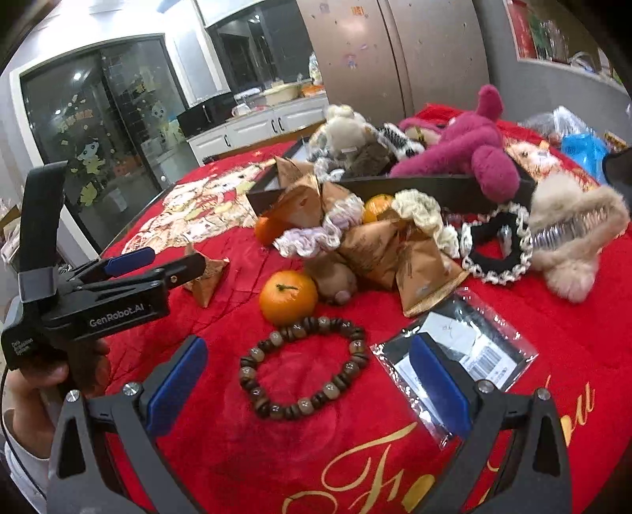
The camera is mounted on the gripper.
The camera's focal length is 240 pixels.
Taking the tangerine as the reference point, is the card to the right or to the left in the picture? right
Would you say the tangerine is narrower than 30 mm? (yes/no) no
